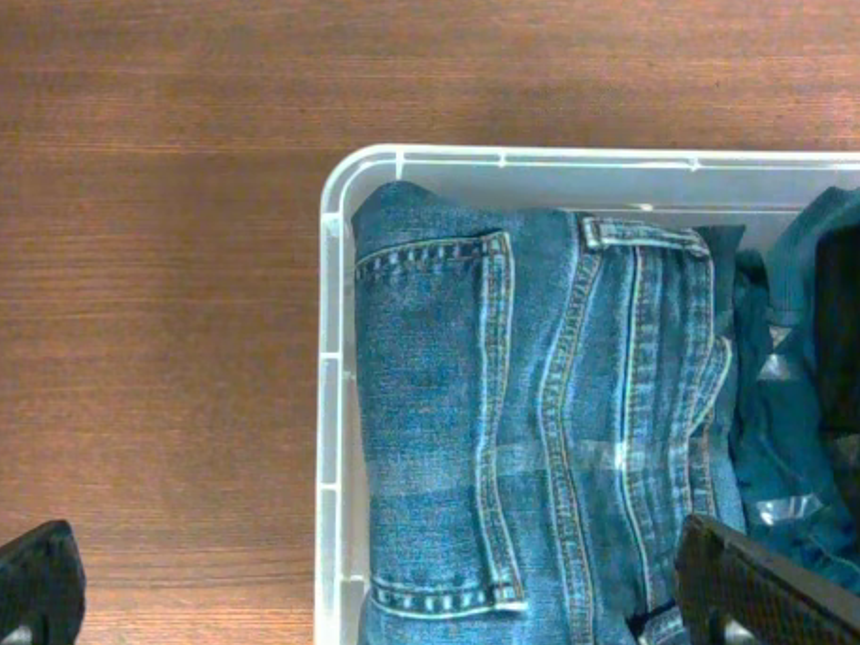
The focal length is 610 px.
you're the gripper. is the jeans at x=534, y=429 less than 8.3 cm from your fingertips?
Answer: No.
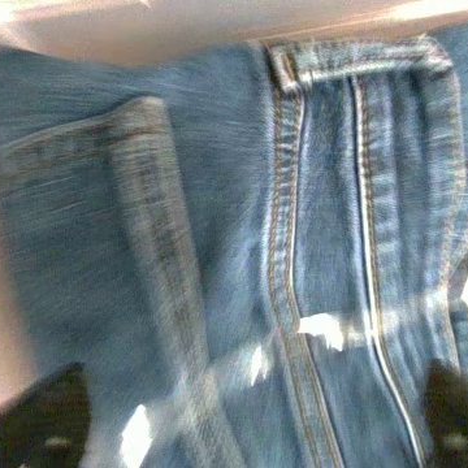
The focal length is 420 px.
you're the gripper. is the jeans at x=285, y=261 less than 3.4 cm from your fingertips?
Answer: No.
